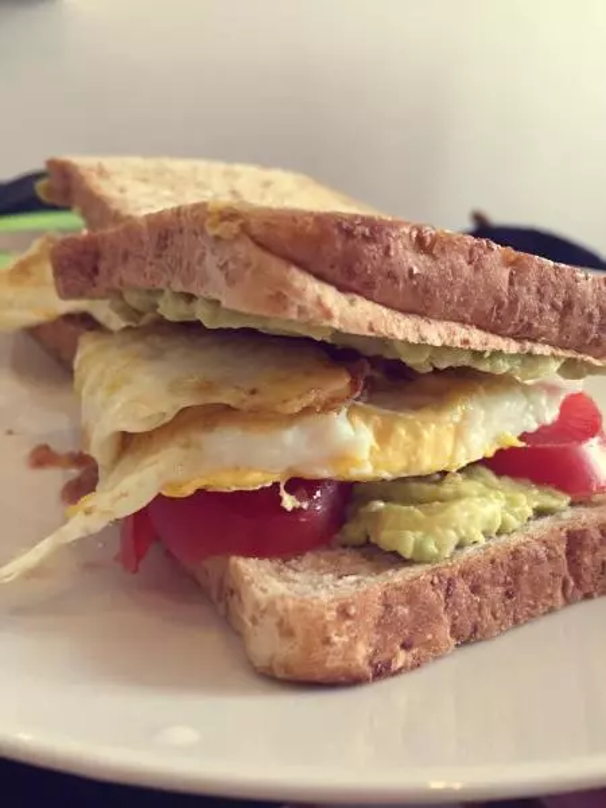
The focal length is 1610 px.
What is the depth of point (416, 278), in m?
0.250
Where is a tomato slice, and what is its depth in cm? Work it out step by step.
Pixel: (236, 523)
Edges: (123, 536), (344, 509)
Size in pixels = √((344 - 123)² + (536 - 509)²) = 223 px
Physical size ≈ 3.7 cm
Depth = focal length · physical size / size in pixels = 1610 · 3.7 / 223 = 26.7 cm
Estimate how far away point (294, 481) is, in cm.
26.7
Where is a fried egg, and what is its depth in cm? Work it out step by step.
Pixel: (198, 380)
Edges: (74, 385), (354, 366)
Size in pixels = √((354 - 74)² + (385 - 366)²) = 281 px
Physical size ≈ 4.7 cm
Depth = focal length · physical size / size in pixels = 1610 · 4.7 / 281 = 26.9 cm
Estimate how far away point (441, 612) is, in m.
0.258
